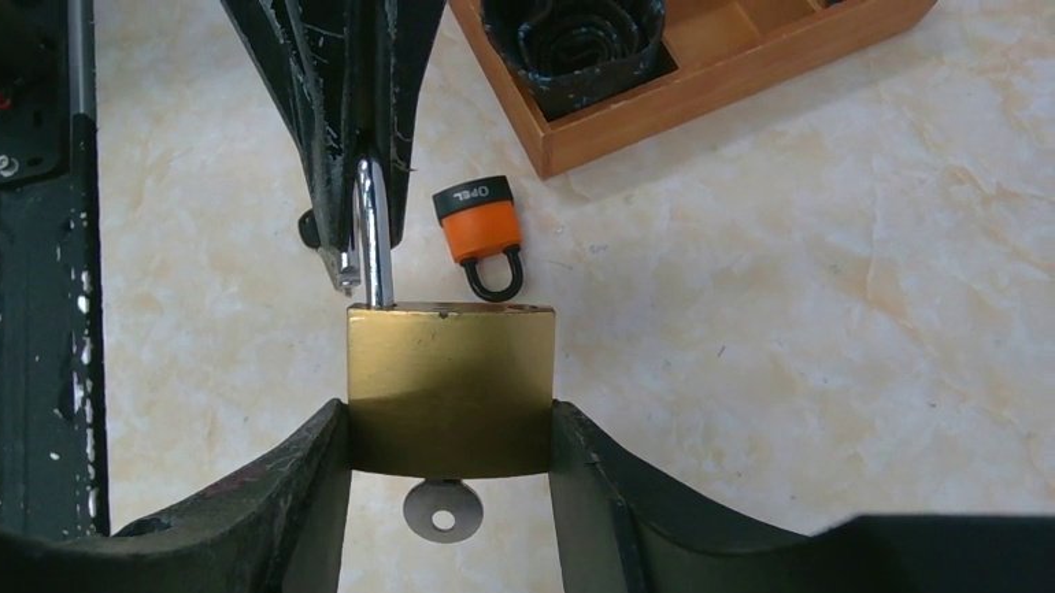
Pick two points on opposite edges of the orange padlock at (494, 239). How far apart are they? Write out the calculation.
Real size ≈ 4.1 cm
Edge pixels: (451, 252), (519, 232)
Size in the image = √((519 − 451)² + (252 − 232)²) = 71 px
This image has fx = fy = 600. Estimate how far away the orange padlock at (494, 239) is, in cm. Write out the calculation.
Distance = focal length × real size ÷ size in the image = 600 × 4.1 ÷ 71 = 34.6 cm
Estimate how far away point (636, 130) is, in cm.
35.5
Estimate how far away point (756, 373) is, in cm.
32.5
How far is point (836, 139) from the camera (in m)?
0.358
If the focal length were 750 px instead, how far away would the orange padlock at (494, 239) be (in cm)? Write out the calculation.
Distance = focal length × real size ÷ size in the image = 750 × 4.1 ÷ 71 = 43.3 cm
